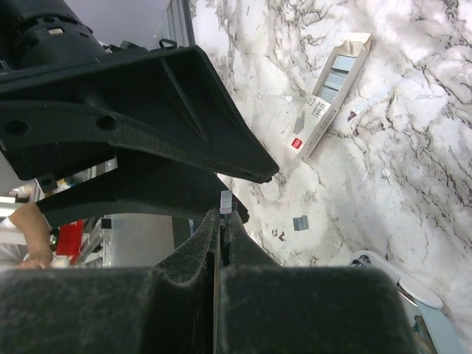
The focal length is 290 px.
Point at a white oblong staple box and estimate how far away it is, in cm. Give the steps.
Location: (346, 59)
Endpoints: (295, 153), (361, 33)
Size in pixels = sqrt((361 - 295)^2 + (153 - 33)^2) = 137 px
Physical size ≈ 11.9 cm
Depth = focal length * physical size / size in pixels = 290 * 11.9 / 137 = 25.2 cm
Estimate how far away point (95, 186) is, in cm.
17.3
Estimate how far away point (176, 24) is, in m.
0.64
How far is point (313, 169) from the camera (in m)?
0.28
